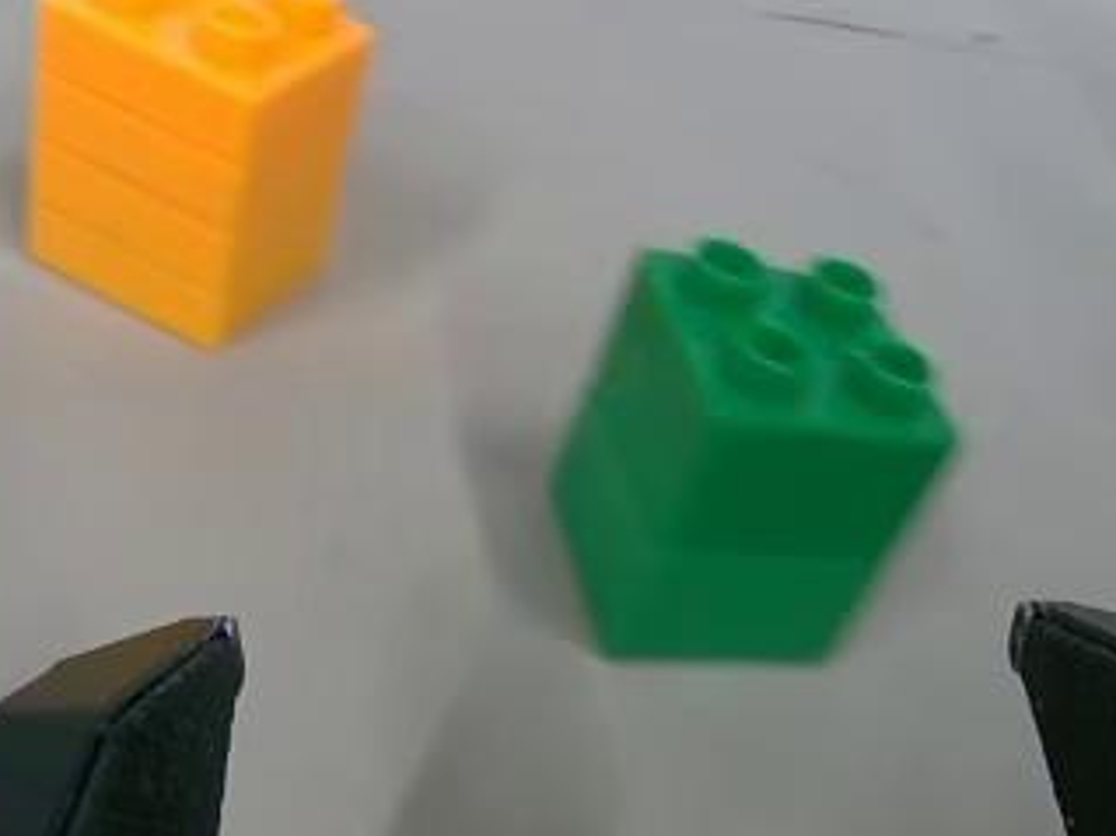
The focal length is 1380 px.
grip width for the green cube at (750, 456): 41 mm
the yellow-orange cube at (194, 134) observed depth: 165 mm
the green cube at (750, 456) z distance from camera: 144 mm
